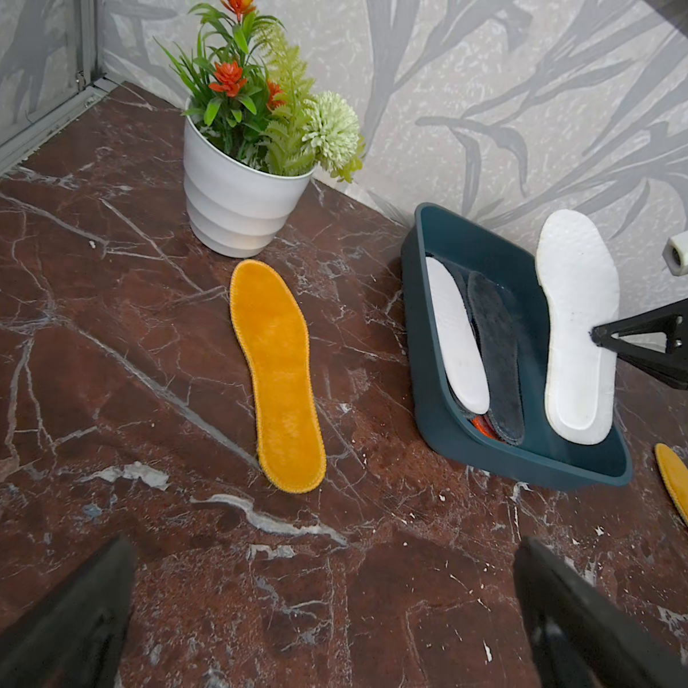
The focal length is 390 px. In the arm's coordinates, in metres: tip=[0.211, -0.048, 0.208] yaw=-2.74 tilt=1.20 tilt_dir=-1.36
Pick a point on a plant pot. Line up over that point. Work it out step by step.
Plant pot: pixel (243, 202)
Where the gripper would land: (185, 630)
Gap right in the picture ≈ -0.028 m (measured parallel to the ground, though from here the point appears right of the landing spot)
Gap up in the picture ≈ 0.298 m
Picture right, in the arm's axes = (cos(yaw), sin(yaw)) = (cos(-2.74), sin(-2.74)) = (-0.920, -0.391)
Picture up, in the arm's axes = (-sin(yaw), cos(yaw)) = (0.391, -0.920)
Move = gap right × picture right + gap up × picture up = -0.028 × (-0.920, -0.391) + 0.298 × (0.391, -0.920) = (0.142, -0.263) m
Goal = tip + move = (0.211, -0.048) + (0.142, -0.263) = (0.353, -0.311) m
Length of the move = √(0.142² + (-0.263)²) = 0.299 m
Lined up to begin with (within 0.02 m)? 0.299 ≥ 0.02, so no
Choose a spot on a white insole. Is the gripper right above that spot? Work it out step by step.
White insole: pixel (576, 268)
Where the gripper would land: (185, 630)
Gap right in the picture ≈ 0.297 m
Gap up in the picture ≈ 0.280 m
Picture right, in the arm's axes = (cos(yaw), sin(yaw)) = (cos(-2.74), sin(-2.74)) = (-0.920, -0.391)
Picture up, in the arm's axes = (-sin(yaw), cos(yaw)) = (0.391, -0.920)
Move = gap right × picture right + gap up × picture up = 0.297 × (-0.920, -0.391) + 0.280 × (0.391, -0.920) = (-0.164, -0.374) m
Goal = tip + move = (0.211, -0.048) + (-0.164, -0.374) = (0.047, -0.422) m
Length of the move = √((-0.164)² + (-0.374)²) = 0.408 m
Lined up (within 0.02 m)? 0.408 ≥ 0.02, so no
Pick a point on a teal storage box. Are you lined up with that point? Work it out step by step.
Teal storage box: pixel (549, 462)
Where the gripper would land: (185, 630)
Gap right in the picture ≈ 0.286 m
Gap up in the picture ≈ 0.121 m
Picture right, in the arm's axes = (cos(yaw), sin(yaw)) = (cos(-2.74), sin(-2.74)) = (-0.920, -0.391)
Picture up, in the arm's axes = (-sin(yaw), cos(yaw)) = (0.391, -0.920)
Move = gap right × picture right + gap up × picture up = 0.286 × (-0.920, -0.391) + 0.121 × (0.391, -0.920) = (-0.216, -0.223) m
Goal = tip + move = (0.211, -0.048) + (-0.216, -0.223) = (-0.005, -0.271) m
Length of the move = √((-0.216)² + (-0.223)²) = 0.310 m
Lined up (within 0.02 m)? 0.310 ≥ 0.02, so no
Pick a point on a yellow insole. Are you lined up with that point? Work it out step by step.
Yellow insole: pixel (266, 316)
Where the gripper would land: (185, 630)
Gap right in the picture ≈ 0.025 m
Gap up in the picture ≈ 0.246 m
Picture right, in the arm's axes = (cos(yaw), sin(yaw)) = (cos(-2.74), sin(-2.74)) = (-0.920, -0.391)
Picture up, in the arm's axes = (-sin(yaw), cos(yaw)) = (0.391, -0.920)
Move = gap right × picture right + gap up × picture up = 0.025 × (-0.920, -0.391) + 0.246 × (0.391, -0.920) = (0.073, -0.236) m
Goal = tip + move = (0.211, -0.048) + (0.073, -0.236) = (0.284, -0.284) m
Length of the move = √(0.073² + (-0.236)²) = 0.247 m
Lined up (within 0.02 m)? 0.247 ≥ 0.02, so no
